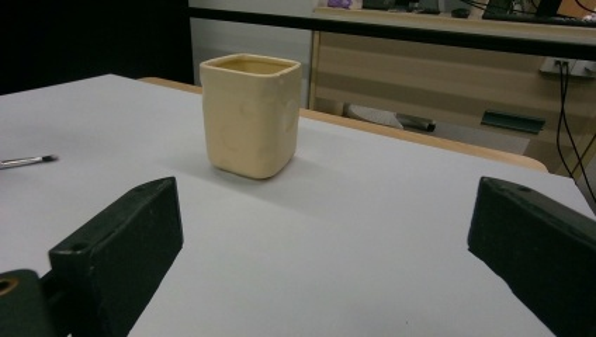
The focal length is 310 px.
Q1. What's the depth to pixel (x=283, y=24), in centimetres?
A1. About 117.8 centimetres

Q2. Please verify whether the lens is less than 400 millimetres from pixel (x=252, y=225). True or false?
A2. True

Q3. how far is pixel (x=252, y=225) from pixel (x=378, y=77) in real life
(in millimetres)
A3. About 1332 millimetres

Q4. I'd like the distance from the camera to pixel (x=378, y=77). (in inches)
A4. About 56.3 inches

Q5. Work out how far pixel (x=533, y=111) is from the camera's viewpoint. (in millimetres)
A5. About 1195 millimetres

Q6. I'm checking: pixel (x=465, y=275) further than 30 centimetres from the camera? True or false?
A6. False

